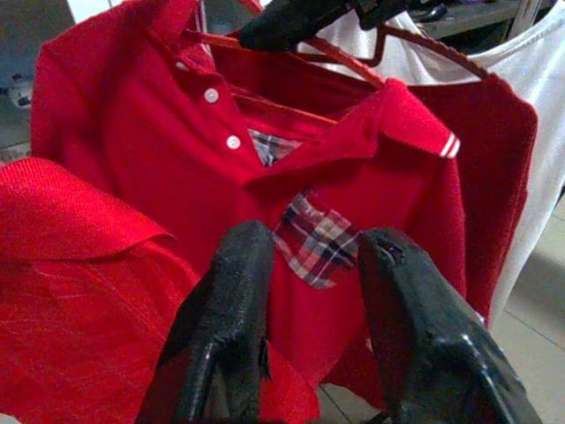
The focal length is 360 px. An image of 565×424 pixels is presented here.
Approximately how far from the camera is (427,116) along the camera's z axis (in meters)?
0.22

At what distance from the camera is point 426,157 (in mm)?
240

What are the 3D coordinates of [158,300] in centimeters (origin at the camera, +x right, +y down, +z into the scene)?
(-6.9, 4.8, 19.4)

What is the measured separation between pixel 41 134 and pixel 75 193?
152 millimetres

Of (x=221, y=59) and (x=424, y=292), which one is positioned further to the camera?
(x=221, y=59)

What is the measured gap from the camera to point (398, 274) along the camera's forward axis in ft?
0.24

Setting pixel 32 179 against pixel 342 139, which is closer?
pixel 32 179

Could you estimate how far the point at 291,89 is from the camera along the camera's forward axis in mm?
300

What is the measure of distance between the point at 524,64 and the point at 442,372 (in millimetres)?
442

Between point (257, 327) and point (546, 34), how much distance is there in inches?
18.08

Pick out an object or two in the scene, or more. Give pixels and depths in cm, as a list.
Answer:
- red polo shirt (291, 202): 29.3 cm

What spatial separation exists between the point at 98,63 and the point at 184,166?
0.10 m

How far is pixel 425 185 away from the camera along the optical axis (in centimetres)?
25.0

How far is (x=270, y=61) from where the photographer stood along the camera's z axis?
0.29 m

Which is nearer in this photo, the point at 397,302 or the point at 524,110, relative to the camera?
the point at 397,302

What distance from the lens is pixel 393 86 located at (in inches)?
8.76

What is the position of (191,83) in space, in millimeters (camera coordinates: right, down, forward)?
(-72, -99, 272)

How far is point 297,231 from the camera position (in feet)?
0.99
